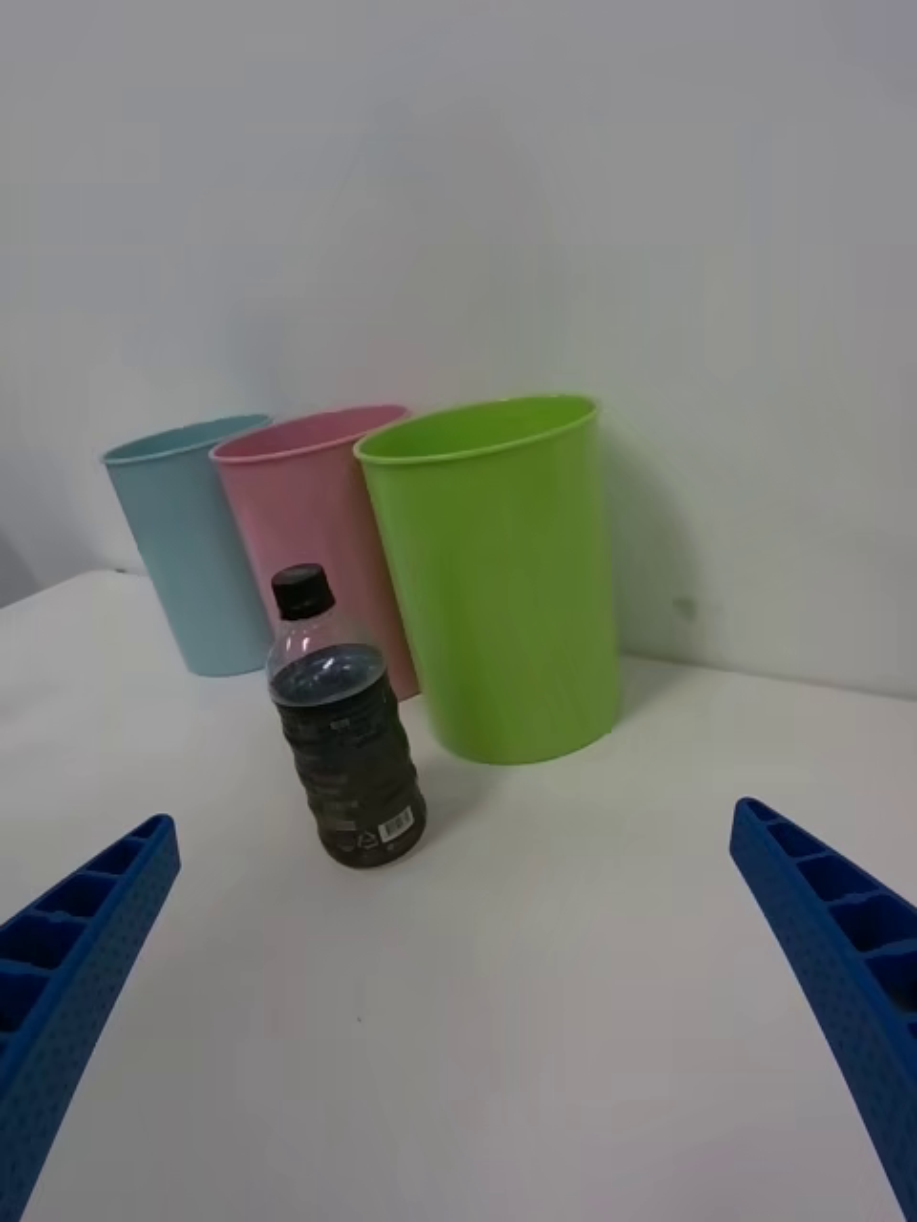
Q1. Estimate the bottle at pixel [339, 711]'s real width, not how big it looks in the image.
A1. 6.4 centimeters, roughly.

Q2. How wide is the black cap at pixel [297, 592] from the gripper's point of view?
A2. About 2.9 centimeters.

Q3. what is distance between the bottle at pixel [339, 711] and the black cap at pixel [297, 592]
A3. I'd say 6.8 centimeters.

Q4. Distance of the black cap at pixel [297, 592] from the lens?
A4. Estimated at 39.9 centimeters.

